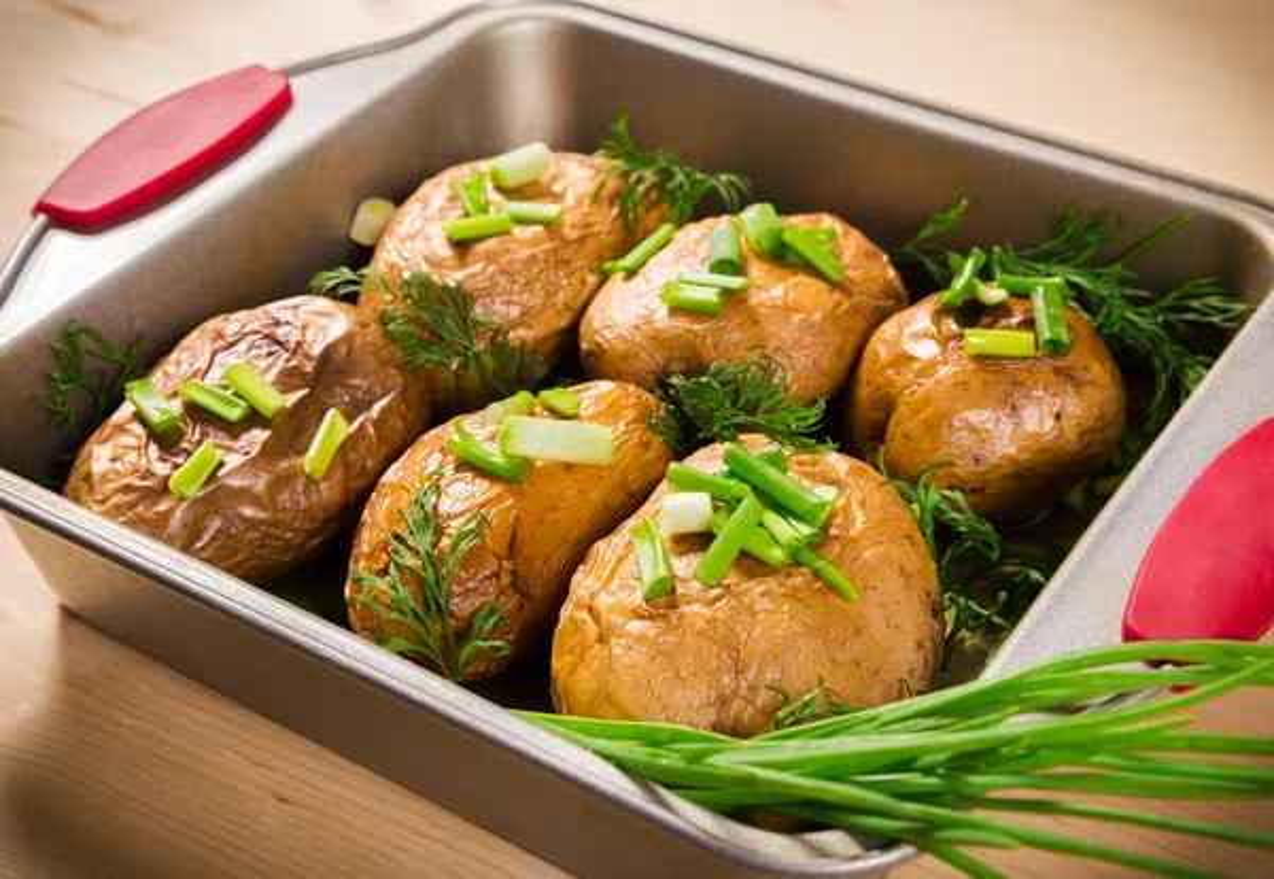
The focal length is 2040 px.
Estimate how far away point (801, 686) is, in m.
0.440
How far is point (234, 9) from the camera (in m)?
0.719
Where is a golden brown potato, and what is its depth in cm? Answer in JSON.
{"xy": [752, 618], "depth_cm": 44.4}
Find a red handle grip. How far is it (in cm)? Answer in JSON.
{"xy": [164, 147], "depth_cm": 55.9}
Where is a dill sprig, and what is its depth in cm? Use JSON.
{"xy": [1111, 298], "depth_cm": 53.9}
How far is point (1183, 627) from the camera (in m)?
0.435
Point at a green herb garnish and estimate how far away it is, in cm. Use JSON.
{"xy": [432, 587], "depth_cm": 46.8}
